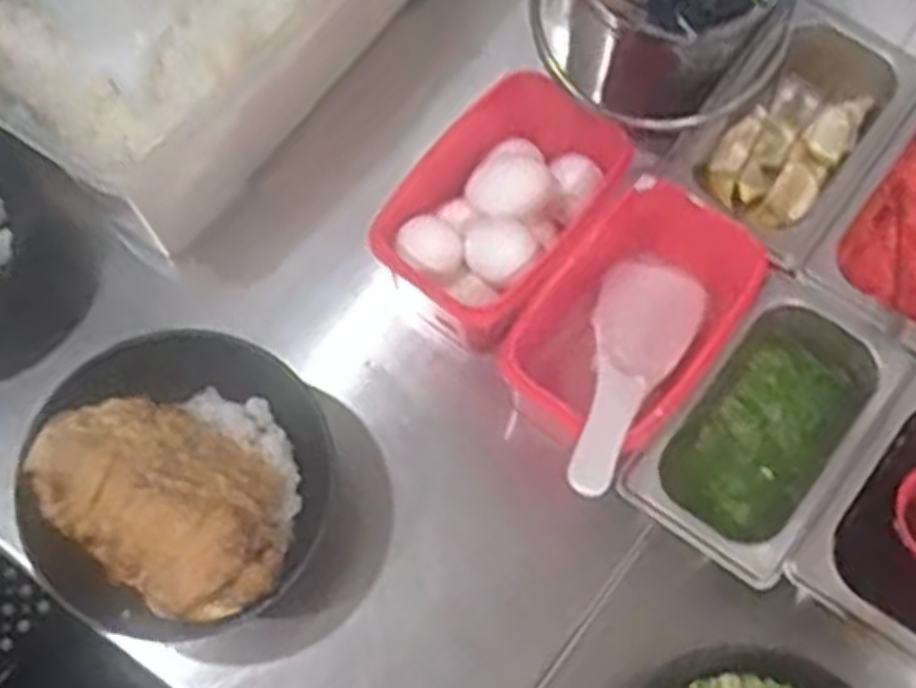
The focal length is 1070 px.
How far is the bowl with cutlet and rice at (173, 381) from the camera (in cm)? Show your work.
Endpoints: (15, 485), (332, 485)
Physical size ≈ 19.1 cm
Apparent size = 332 - 15 = 317 px
Distance = focal length · physical size / apparent size = 1070 · 19.1 / 317 = 64.5 cm
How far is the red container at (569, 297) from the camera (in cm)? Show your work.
Endpoints: (718, 211), (548, 431)
Physical size ≈ 17.1 cm
Apparent size = √((718 - 548)² + (431 - 211)²) = 278 px
Distance = focal length · physical size / apparent size = 1070 · 17.1 / 278 = 65.8 cm
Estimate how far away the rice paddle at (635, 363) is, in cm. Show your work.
Endpoints: (668, 264), (576, 492)
Physical size ≈ 14.5 cm
Apparent size = √((668 - 576)² + (492 - 264)²) = 246 px
Distance = focal length · physical size / apparent size = 1070 · 14.5 / 246 = 63.1 cm
